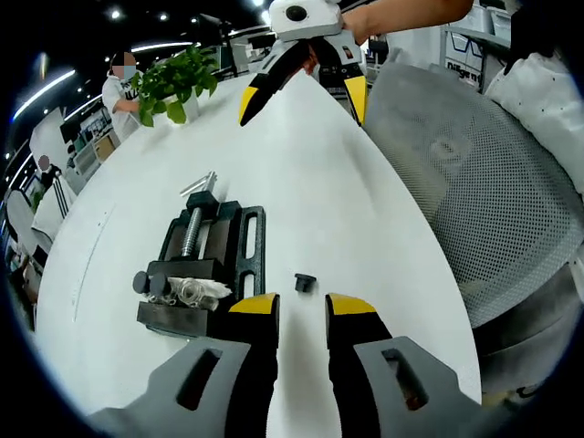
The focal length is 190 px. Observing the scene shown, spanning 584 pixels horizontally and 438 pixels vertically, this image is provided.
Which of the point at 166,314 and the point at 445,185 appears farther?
the point at 445,185

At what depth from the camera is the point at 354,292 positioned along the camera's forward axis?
6.13 inches

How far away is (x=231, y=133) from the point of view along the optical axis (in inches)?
16.42

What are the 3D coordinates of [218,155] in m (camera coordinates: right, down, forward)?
(-0.158, -0.111, 0.348)

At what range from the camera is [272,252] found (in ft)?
0.636

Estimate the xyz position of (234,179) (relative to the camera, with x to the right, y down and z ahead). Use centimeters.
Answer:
(-10.0, -5.0, 28.7)

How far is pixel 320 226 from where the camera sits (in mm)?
209

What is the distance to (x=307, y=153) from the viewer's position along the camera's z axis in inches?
12.20

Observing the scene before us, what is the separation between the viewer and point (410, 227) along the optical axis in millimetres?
192

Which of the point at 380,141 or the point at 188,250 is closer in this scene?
the point at 188,250

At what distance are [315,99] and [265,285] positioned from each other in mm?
557

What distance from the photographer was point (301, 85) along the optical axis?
710 millimetres

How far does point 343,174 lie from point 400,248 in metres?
0.132

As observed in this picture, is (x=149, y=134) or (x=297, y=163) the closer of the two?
(x=297, y=163)

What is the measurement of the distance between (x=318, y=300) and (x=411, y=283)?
0.089 m

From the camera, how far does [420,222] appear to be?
19.4cm

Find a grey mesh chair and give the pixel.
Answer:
(465,182)

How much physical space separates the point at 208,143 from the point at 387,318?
0.465 metres
